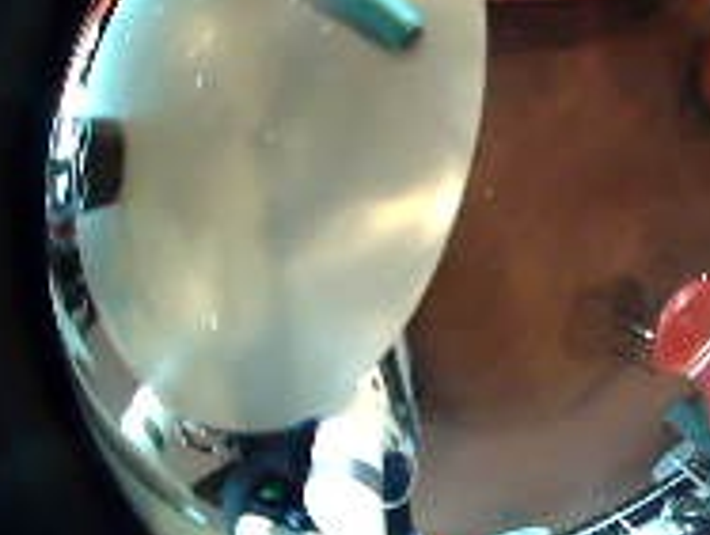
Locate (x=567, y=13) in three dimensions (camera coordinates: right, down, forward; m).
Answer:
(0.664, -1.044, 0.652)

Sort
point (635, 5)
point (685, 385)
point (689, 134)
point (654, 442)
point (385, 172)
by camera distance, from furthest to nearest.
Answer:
point (654, 442), point (685, 385), point (689, 134), point (635, 5), point (385, 172)

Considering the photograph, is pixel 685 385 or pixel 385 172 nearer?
pixel 385 172

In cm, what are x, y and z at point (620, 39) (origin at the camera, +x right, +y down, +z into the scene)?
(94.8, -100.7, 59.4)

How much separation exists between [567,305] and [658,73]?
4.114 ft

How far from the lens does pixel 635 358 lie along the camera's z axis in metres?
1.054

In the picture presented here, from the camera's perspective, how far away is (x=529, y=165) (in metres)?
0.899

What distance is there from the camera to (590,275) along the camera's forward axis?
0.969 meters

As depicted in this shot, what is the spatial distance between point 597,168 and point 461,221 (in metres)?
0.635

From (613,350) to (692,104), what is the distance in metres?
1.471

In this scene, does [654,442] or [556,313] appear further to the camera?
[654,442]

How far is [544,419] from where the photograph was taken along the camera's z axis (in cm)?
129.4

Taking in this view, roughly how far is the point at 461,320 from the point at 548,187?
670 millimetres

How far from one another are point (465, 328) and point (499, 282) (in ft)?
0.819

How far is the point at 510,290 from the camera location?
1.079 metres

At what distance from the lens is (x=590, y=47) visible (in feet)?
2.178

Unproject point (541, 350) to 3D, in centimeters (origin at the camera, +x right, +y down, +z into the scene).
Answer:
(79.7, 43.4, 114.9)

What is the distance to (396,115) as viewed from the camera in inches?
10.77

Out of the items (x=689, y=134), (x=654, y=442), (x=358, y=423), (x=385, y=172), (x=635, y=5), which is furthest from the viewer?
(x=654, y=442)

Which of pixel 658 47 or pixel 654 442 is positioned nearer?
pixel 658 47

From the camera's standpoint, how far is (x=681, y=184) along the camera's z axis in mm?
683

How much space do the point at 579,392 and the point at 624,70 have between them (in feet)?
5.664

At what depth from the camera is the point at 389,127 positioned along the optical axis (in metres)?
0.279
